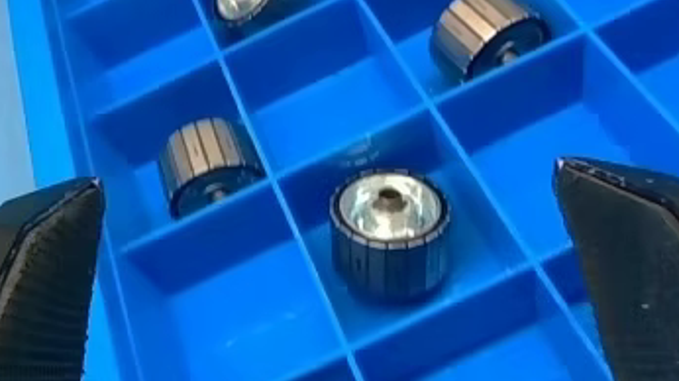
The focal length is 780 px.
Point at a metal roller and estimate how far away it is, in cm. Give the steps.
Pixel: (207, 162)
Edges: (164, 180), (247, 141)
Size in the image = sqrt((247 - 164)^2 + (180 - 141)^2) = 92 px
True size ≈ 3.0 cm
Depth = focal length * true size / size in the image = 780 * 3.0 / 92 = 25.4 cm
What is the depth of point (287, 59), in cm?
27.6
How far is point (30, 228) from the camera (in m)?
0.083
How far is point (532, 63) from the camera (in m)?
0.233
